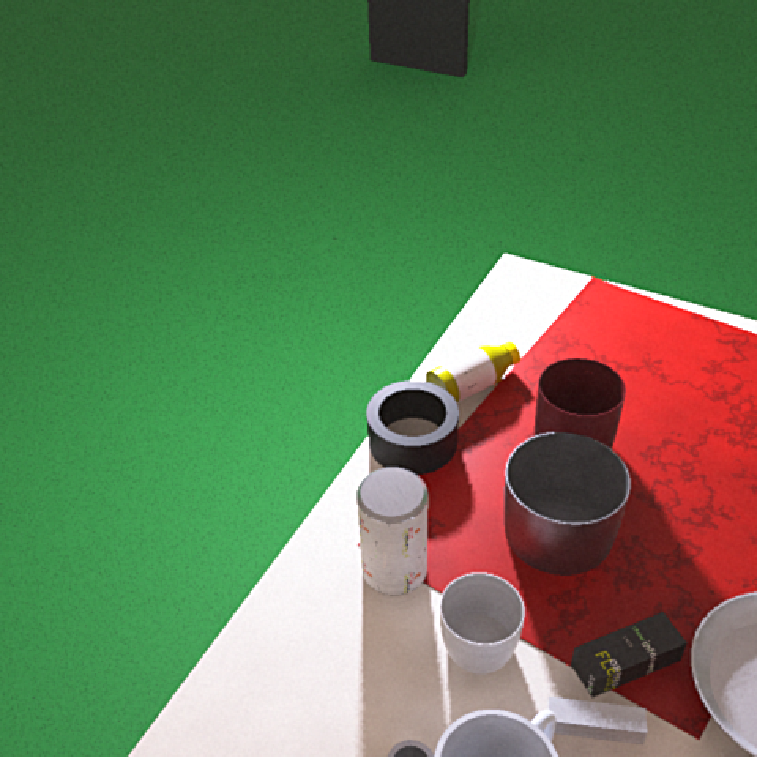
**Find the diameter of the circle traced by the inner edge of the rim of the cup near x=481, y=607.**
7.2 cm

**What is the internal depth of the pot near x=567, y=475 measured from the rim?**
8.2 cm

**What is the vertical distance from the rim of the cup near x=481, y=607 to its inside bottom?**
5.7 cm

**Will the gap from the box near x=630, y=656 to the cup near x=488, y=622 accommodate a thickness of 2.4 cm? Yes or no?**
yes

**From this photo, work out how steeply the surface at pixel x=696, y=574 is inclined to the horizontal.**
0°

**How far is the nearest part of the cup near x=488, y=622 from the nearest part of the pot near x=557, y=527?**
6.4 cm

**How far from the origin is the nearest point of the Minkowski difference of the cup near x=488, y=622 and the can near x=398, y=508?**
4.5 cm

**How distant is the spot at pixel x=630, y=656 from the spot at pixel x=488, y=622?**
13.1 cm

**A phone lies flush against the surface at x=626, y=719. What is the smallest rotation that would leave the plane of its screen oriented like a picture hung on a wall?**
90°

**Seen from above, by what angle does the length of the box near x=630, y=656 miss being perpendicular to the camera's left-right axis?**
68°

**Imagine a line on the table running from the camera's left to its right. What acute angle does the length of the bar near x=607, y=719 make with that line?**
7°

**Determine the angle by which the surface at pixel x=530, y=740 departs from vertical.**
1°

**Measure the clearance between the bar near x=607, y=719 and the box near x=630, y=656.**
1.4 cm

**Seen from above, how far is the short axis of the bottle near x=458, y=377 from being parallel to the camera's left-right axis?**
58°

